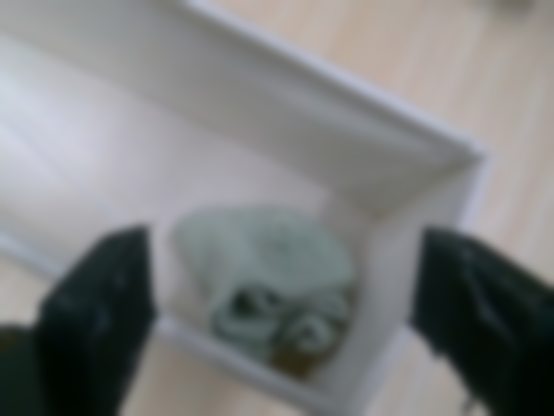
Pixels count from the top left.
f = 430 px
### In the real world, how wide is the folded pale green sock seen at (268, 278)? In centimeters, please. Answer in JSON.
{"value_cm": 7.7}

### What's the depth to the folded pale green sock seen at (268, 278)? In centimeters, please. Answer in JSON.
{"value_cm": 19.7}

